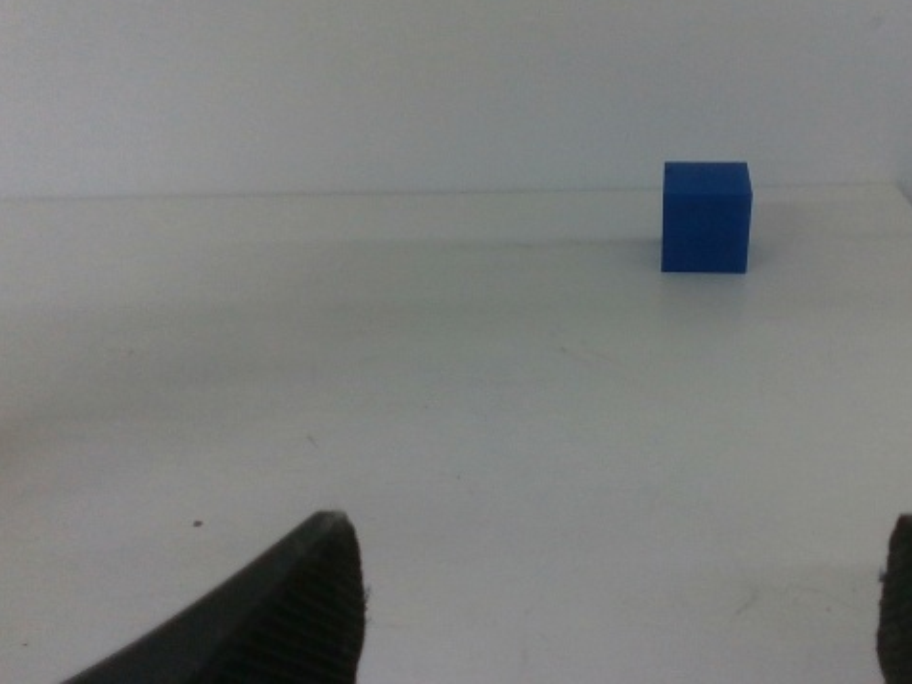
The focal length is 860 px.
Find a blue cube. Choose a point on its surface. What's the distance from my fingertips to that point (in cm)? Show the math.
Where the fingertips would meet: at (619, 577), depth ≈ 11.9 cm
Blue cube: at (706, 217), depth ≈ 49.6 cm
Ahead = object depth - fingertip depth = 49.6 - 11.9 = 37.7 cm
Right of the fingertips ≈ 7.3 cm
Down from the fingertips ≈ -10.4 cm
Total distance = √(ahead² + right² + down²) = √(37.7² + 7.3² + (-10.4)²) = 39.8 cm
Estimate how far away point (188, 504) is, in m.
0.35
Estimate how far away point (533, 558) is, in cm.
32.0
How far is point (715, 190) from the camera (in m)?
0.49
